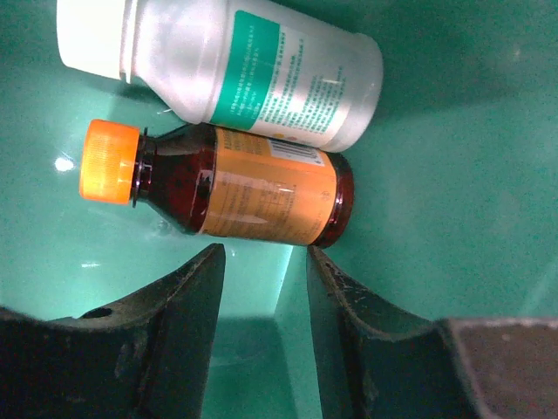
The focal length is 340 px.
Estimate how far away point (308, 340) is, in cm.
17.9
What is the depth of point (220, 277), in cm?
14.4
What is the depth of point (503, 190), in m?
0.086
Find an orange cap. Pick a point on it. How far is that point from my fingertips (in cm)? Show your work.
Where the fingertips would meet: pixel (280, 255), depth: about 14.9 cm
Orange cap: pixel (110, 162), depth: about 10.9 cm
Forward = object depth - fingertip depth = 10.9 - 14.9 = -4.0 cm
Right of the fingertips: about -5.5 cm
Down from the fingertips: about -3.4 cm
Distance = sqrt(forward^2 + right^2 + down^2) = sqrt((-4.0)^2 + (-5.5)^2 + (-3.4)^2) = 7.6 cm
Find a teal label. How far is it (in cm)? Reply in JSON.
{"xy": [227, 65], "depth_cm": 10.0}
